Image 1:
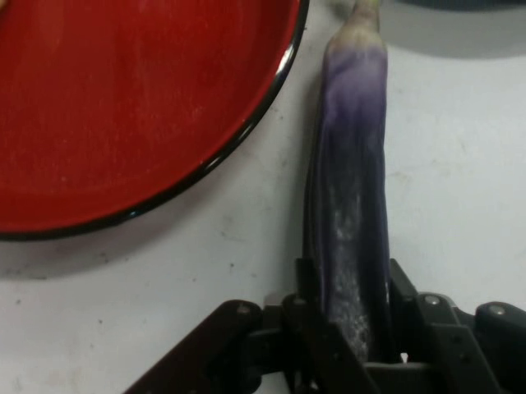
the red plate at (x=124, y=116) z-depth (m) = 0.242
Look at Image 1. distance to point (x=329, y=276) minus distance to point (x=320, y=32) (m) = -0.092
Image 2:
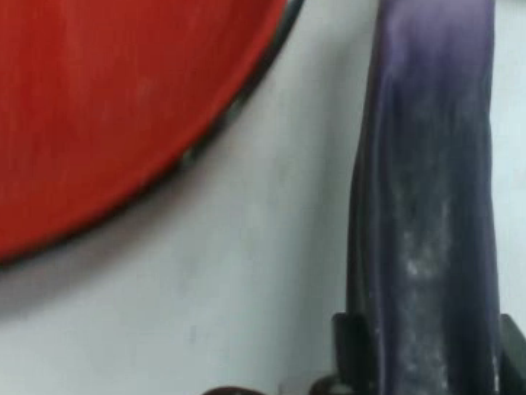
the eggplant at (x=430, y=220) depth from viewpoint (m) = 0.173
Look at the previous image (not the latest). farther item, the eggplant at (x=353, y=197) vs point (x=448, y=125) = point (x=448, y=125)
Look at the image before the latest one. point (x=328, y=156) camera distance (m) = 0.183
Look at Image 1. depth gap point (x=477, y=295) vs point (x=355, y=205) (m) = 0.047
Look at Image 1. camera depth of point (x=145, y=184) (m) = 0.223
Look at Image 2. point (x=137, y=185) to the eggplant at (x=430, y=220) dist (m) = 0.088
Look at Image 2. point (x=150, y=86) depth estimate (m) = 0.262
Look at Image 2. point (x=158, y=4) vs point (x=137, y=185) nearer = point (x=137, y=185)
